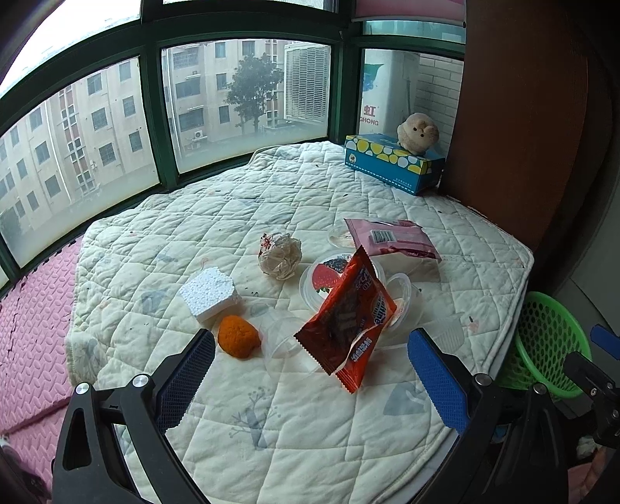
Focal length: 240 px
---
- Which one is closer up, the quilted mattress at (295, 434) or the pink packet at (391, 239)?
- The quilted mattress is in front.
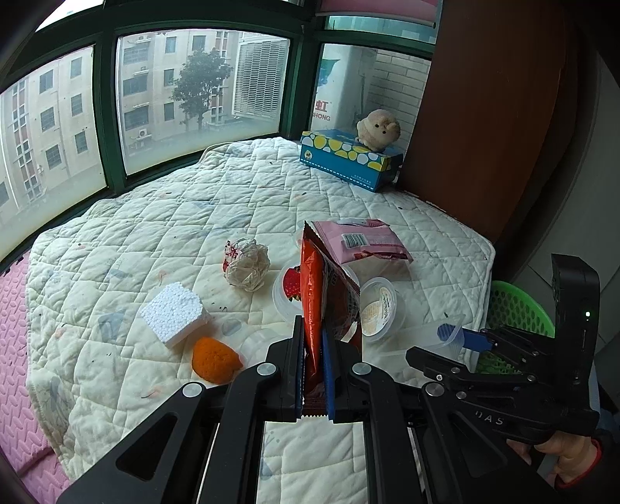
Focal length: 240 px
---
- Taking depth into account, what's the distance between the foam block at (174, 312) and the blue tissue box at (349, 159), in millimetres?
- Around 459 millimeters, point to point.
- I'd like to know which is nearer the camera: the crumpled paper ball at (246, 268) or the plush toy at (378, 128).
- Looks like the crumpled paper ball.
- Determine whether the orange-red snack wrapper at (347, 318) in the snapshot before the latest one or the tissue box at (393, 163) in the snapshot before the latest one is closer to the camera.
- The orange-red snack wrapper is the nearer one.
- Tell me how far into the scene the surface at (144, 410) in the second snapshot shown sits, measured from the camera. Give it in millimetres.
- Maybe 152 millimeters.
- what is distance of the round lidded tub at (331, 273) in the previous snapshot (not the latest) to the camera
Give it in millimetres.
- It's 269 millimeters away.
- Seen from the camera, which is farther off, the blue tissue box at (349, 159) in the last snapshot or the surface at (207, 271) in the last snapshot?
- Farther: the blue tissue box at (349, 159) in the last snapshot
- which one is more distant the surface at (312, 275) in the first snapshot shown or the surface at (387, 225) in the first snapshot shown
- The surface at (387, 225) in the first snapshot shown is deeper.
